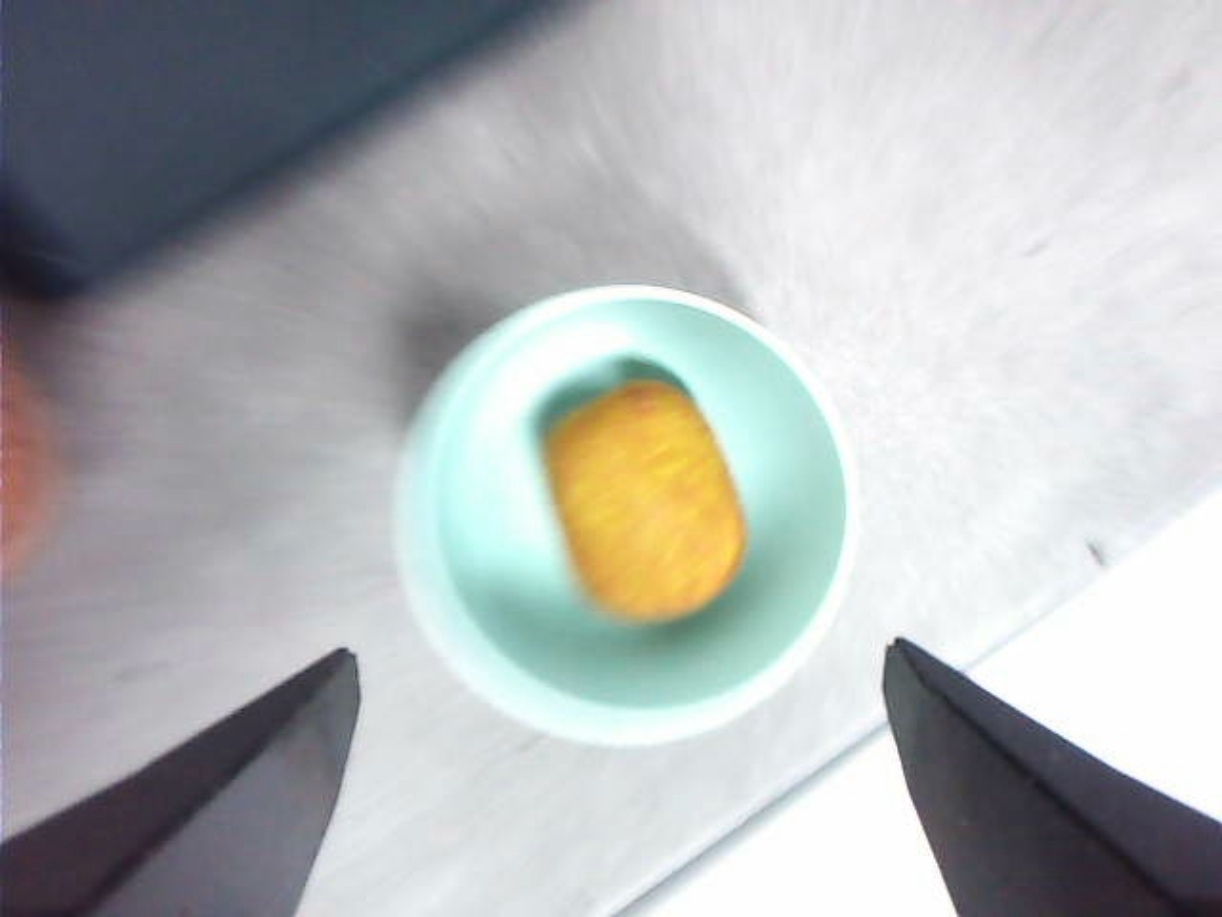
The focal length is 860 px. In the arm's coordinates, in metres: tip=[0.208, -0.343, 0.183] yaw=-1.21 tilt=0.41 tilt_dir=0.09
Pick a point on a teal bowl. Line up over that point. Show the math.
Teal bowl: at (499, 600)
Spot straight below the gripper: (578, 578)
Gap right in the image ≈ -0.024 m
Gap up in the image ≈ -0.008 m
Image right, in the arm's axes = (cos(yaw), sin(yaw)) = (cos(-1.21), sin(-1.21)) = (0.353, -0.936)
Image up, in the arm's axes = (-sin(yaw), cos(yaw)) = (0.936, 0.353)
Move = gap right * image right + gap up * image up = -0.024 * (0.353, -0.936) + (-0.008) * (0.936, 0.353) = (-0.016, 0.020) m
New position = tip + move = (0.208, -0.343) + (-0.016, 0.020) = (0.192, -0.323) m
Length of the move = sqrt((-0.016)^2 + 0.020^2) = 0.026 m
Lined up before the move (within 0.02 m)? 0.026 >= 0.02, so no
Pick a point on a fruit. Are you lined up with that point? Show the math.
Fruit: at (642, 488)
Spot straight below the gripper: (578, 578)
Gap right in the image ≈ 0.017 m
Gap up in the image ≈ 0.026 m
Image right, in the arm's axes = (cos(yaw), sin(yaw)) = (cos(-1.21), sin(-1.21)) = (0.353, -0.936)
Image up, in the arm's axes = (-sin(yaw), cos(yaw)) = (0.936, 0.353)
Move = gap right * image right + gap up * image up = 0.017 * (0.353, -0.936) + 0.026 * (0.936, 0.353) = (0.030, -0.007) m
New position = tip + move = (0.208, -0.343) + (0.030, -0.007) = (0.238, -0.350) m
Length of the move = sqrt(0.030^2 + (-0.007)^2) = 0.031 m
Lined up (within 0.02 m)? 0.031 >= 0.02, so no
